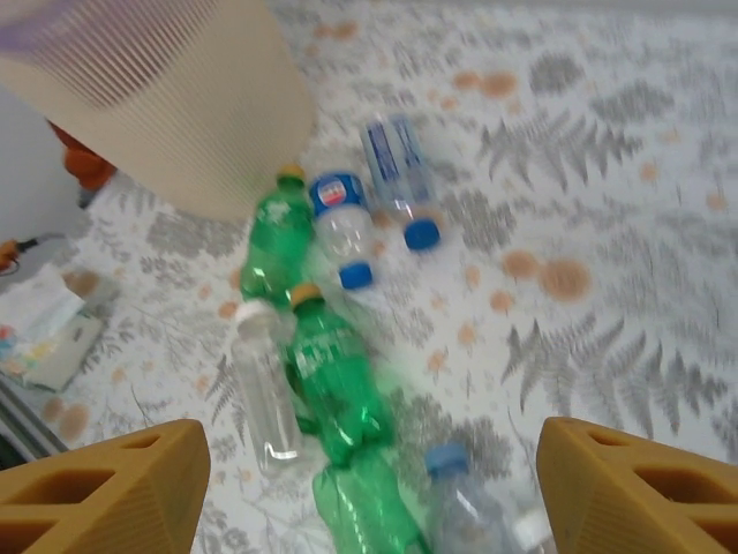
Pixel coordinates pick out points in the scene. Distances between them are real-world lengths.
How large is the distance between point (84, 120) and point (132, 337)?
253 mm

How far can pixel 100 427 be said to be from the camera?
48.2cm

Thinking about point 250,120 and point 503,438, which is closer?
point 503,438

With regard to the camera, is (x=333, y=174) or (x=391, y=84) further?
(x=391, y=84)

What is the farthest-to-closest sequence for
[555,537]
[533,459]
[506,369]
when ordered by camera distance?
1. [506,369]
2. [533,459]
3. [555,537]

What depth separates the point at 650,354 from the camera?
1.140ft

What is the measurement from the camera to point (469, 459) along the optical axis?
1.167ft

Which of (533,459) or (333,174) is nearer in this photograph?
(533,459)

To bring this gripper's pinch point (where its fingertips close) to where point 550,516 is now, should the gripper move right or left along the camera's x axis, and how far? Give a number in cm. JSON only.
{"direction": "right", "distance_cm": 3.5}

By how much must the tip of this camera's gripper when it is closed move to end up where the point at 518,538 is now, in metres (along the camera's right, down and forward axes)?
(0.106, 0.154, 0.229)

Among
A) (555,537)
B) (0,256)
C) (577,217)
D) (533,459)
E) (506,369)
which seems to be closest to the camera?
(555,537)

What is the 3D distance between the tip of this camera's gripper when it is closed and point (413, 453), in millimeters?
301

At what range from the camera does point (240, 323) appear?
420 millimetres

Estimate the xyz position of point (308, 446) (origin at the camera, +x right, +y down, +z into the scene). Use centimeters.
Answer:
(-4.8, 13.1, 34.9)

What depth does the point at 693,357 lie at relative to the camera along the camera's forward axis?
1.108ft

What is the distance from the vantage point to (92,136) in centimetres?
39.8

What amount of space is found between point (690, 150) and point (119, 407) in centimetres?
62.1

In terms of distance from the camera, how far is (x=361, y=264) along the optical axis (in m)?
0.433

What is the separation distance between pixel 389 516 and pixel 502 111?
1.356ft

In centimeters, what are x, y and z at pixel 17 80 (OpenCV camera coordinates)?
(-26.6, -14.8, 34.0)

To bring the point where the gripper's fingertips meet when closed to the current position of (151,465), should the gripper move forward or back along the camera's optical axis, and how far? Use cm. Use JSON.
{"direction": "back", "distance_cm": 2.1}

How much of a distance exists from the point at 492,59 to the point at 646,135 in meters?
0.200

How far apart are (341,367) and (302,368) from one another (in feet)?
0.112

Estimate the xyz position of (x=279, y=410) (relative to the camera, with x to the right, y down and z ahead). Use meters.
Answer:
(-0.072, 0.106, 0.359)

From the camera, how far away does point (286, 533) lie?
1.230 ft

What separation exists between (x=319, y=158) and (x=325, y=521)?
15.41 inches

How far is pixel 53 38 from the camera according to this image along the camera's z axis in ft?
1.002
